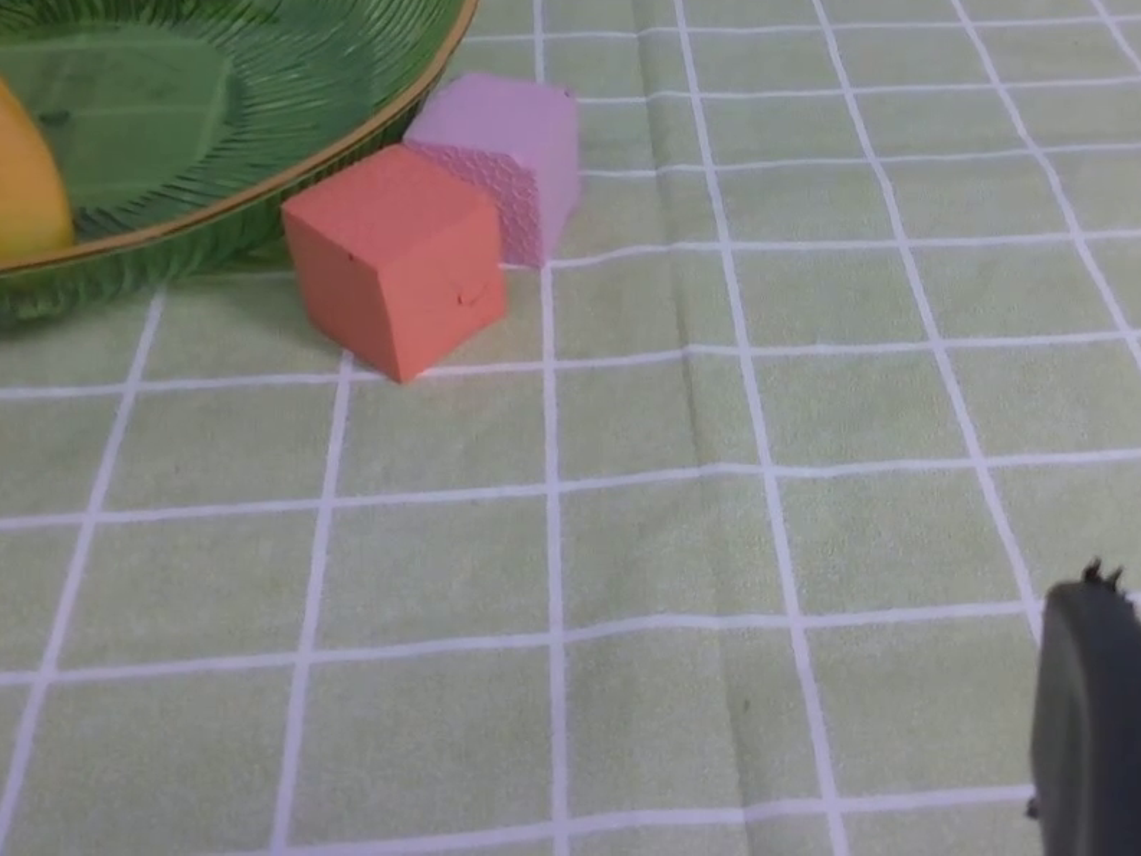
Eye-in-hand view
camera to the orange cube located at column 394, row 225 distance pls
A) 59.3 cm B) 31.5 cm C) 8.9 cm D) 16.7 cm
B
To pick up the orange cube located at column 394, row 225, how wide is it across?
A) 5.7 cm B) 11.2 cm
A
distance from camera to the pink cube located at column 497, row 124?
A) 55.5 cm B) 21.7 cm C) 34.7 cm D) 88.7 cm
C
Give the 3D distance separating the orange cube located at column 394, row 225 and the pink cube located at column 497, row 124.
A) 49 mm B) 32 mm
A
